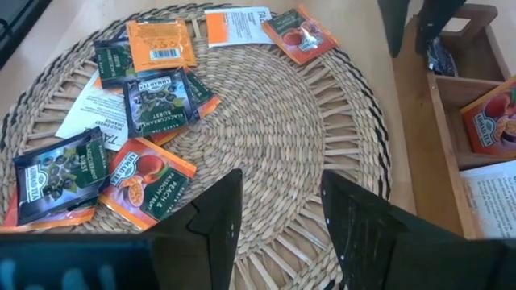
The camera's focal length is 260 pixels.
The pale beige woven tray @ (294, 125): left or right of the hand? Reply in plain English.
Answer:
Compared with the jaws, the pale beige woven tray is off to the right.
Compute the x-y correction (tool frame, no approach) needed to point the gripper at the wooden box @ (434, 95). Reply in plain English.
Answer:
The planar move that aligns the end effector with the wooden box is 0.142 m right and 0.016 m up.
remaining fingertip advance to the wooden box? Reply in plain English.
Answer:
The remaining forward travel before the fingers are even with the wooden box is 0.131 m.
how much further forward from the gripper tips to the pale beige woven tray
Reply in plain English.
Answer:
In the pointing direction, the distance still to close between the jaws and the pale beige woven tray is 0.156 m.
